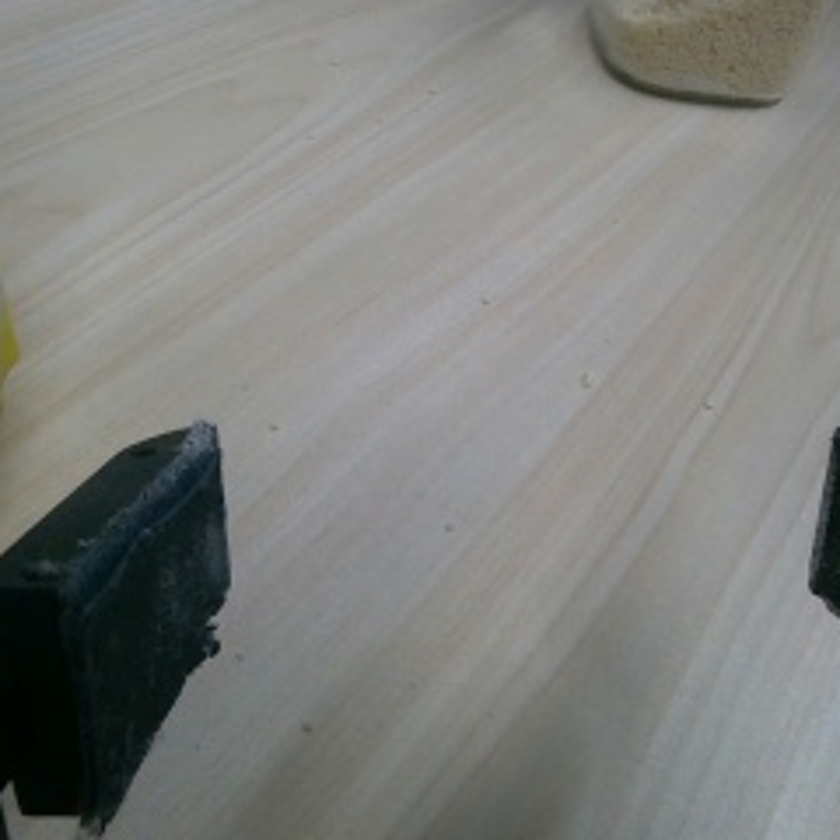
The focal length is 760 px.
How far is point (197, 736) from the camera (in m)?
0.123
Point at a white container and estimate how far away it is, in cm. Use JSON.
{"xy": [687, 47], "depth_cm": 25.0}
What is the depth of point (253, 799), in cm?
11.8
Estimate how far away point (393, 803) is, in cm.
12.0
